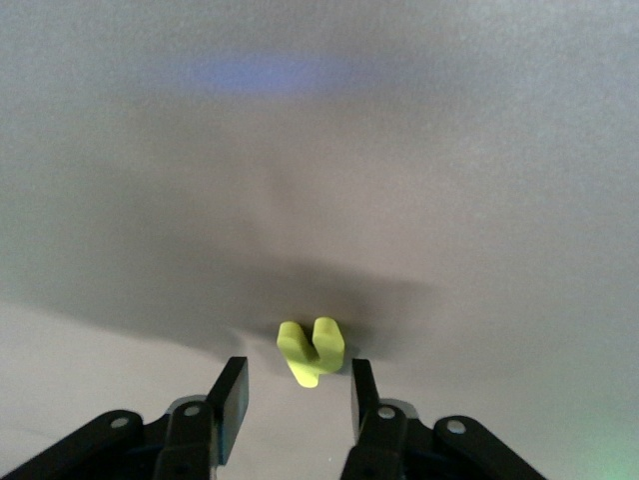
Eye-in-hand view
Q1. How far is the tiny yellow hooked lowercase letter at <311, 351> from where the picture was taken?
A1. 14.8 centimetres.

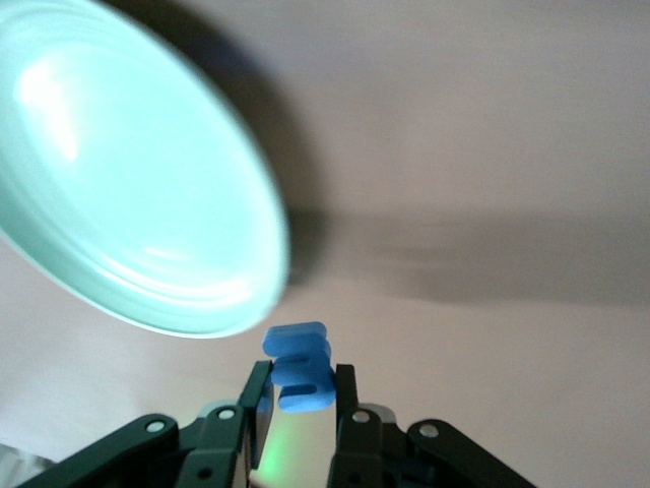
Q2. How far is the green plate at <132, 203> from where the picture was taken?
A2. 22.5 centimetres.

